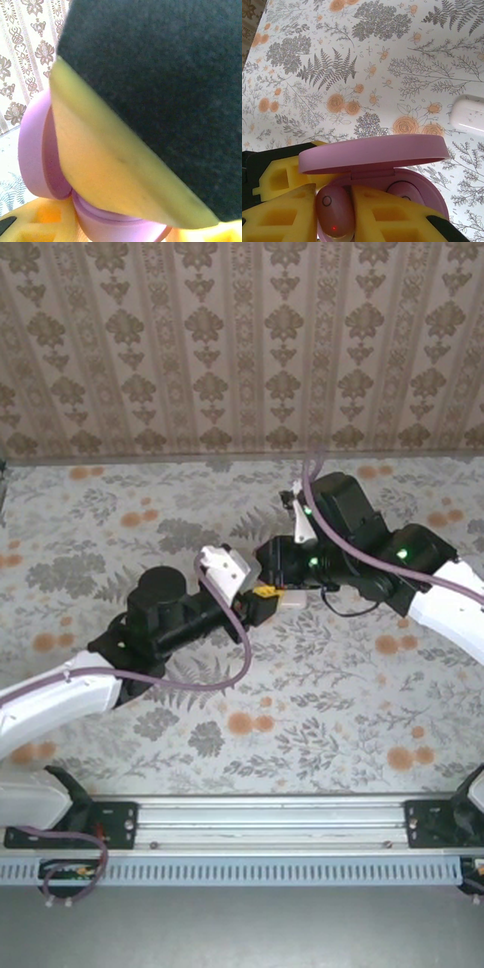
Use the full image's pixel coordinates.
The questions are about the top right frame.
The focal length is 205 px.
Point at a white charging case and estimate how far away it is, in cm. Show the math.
Pixel: (475, 115)
Endpoints: (471, 134), (479, 102)
Size in pixels = sqrt((479 - 471)^2 + (134 - 102)^2) = 33 px
Actual size ≈ 4.4 cm
Distance from the camera = focal length * actual size / size in pixels = 205 * 4.4 / 33 = 27.3 cm
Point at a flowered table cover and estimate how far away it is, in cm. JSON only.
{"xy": [373, 53], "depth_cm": 39.9}
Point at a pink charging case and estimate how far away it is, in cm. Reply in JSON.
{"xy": [425, 186], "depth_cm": 9.7}
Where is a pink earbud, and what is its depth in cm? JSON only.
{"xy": [335, 208], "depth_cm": 7.7}
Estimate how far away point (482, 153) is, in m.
0.280
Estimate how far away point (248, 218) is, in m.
0.063
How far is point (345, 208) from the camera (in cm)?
7.8
